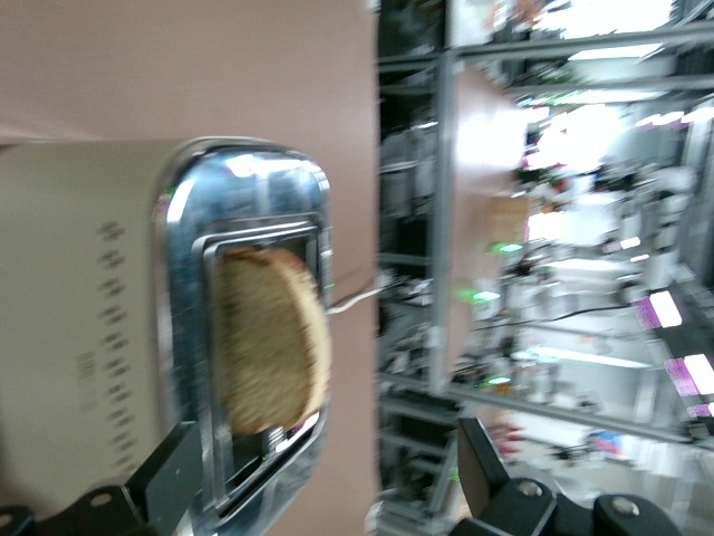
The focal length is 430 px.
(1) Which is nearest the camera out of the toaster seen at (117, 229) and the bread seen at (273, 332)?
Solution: The toaster.
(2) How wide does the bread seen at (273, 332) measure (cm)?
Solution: 5.8 cm.
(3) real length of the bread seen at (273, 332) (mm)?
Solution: 95 mm.
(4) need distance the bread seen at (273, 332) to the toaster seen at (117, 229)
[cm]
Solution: 8.6 cm.
